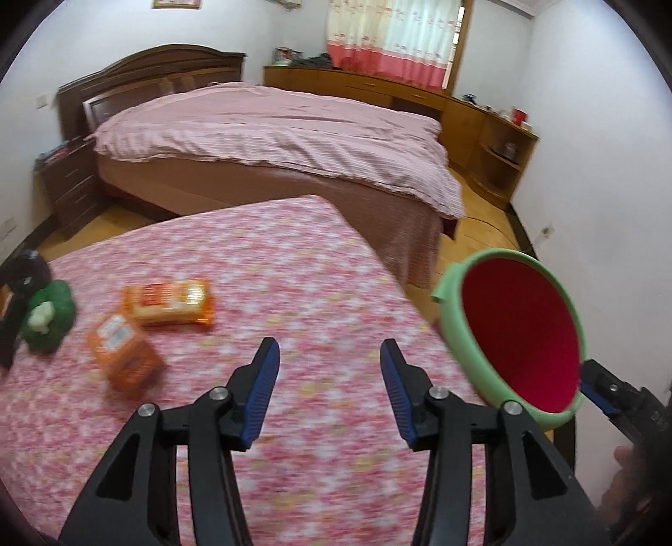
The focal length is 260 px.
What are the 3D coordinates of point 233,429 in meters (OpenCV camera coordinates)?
(-0.030, 0.045, 0.063)

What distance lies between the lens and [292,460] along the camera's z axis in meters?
0.139

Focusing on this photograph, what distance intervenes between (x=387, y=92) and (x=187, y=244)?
2975 millimetres

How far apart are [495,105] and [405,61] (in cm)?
119.5

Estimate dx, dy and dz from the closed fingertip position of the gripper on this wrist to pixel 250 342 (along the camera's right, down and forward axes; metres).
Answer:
(-0.066, 0.018, 0.067)

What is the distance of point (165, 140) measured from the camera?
0.830m

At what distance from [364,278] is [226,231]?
175 mm

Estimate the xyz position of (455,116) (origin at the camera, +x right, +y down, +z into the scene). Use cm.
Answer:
(130.5, -172.2, 213.0)

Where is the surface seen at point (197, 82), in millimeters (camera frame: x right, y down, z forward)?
(-1244, -1796, 1617)

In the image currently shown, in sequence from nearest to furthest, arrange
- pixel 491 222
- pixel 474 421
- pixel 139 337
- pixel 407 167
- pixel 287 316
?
pixel 474 421 < pixel 139 337 < pixel 287 316 < pixel 407 167 < pixel 491 222

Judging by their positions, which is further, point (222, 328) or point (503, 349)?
point (503, 349)

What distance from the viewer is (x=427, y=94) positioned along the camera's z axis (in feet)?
7.111

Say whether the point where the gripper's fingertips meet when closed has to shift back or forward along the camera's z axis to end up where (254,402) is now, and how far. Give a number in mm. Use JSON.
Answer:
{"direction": "back", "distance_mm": 53}

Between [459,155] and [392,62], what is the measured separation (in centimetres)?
144.5

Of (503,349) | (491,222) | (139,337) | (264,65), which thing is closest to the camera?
(139,337)

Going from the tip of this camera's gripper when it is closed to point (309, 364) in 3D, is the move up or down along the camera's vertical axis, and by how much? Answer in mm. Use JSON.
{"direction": "down", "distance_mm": 32}

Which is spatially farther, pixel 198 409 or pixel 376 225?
pixel 376 225

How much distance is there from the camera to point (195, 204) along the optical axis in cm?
91.0

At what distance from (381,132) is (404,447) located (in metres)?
1.125

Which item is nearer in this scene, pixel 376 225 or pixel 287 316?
pixel 287 316

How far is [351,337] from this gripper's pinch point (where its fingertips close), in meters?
0.086

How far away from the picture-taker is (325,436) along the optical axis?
0.155 meters

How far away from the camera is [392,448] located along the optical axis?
15.1 centimetres

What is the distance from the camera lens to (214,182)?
813mm

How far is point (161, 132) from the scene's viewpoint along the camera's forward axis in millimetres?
873

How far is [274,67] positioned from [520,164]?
9.951 ft

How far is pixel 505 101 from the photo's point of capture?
1.966 meters
